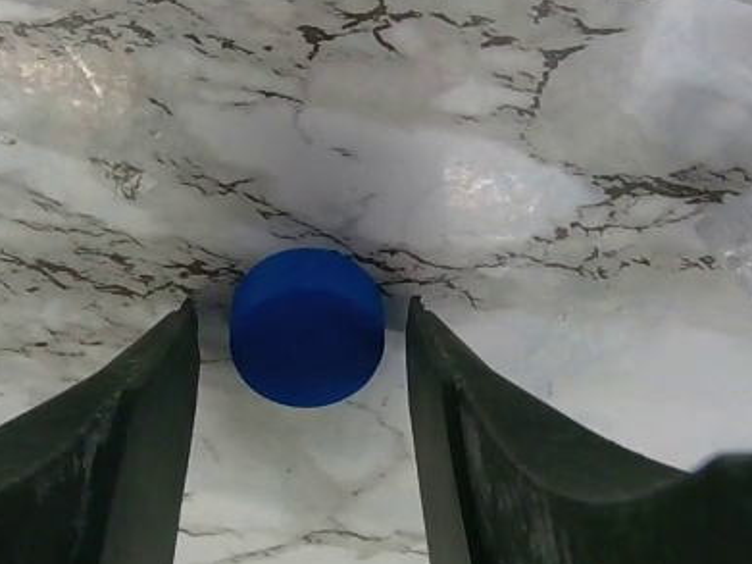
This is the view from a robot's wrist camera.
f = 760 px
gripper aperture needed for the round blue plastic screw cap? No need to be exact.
My estimate is 1 in.

